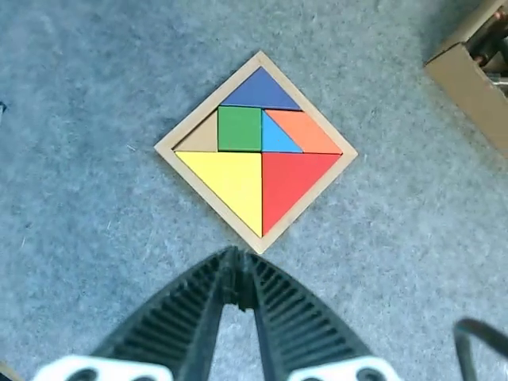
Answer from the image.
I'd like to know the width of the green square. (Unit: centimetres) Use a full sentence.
A gripper closing on the green square needs an opening of about 3.5 cm.

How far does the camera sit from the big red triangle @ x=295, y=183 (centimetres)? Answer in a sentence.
The distance from the camera to the big red triangle @ x=295, y=183 comes out to 29.7 cm.

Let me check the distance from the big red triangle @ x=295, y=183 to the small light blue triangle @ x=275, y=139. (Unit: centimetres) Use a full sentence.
distance from the big red triangle @ x=295, y=183 to the small light blue triangle @ x=275, y=139 is roughly 4.1 cm

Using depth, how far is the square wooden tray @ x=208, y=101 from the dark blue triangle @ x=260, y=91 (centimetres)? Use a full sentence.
Going straight from the square wooden tray to the dark blue triangle @ x=260, y=91 covers 4.4 cm.

